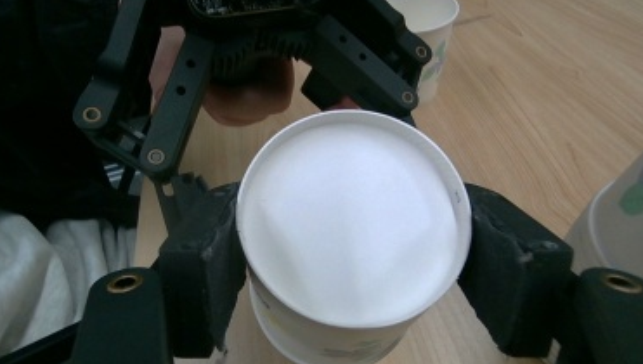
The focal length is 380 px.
Measured point to point, the point at [106, 221] and the inverted floral paper cup near [349, 234] are 321 mm apart.
From the lens, the point at [522, 66] is about 366 mm away.
Looking through the camera, the point at [11, 325] is about 220 mm away.
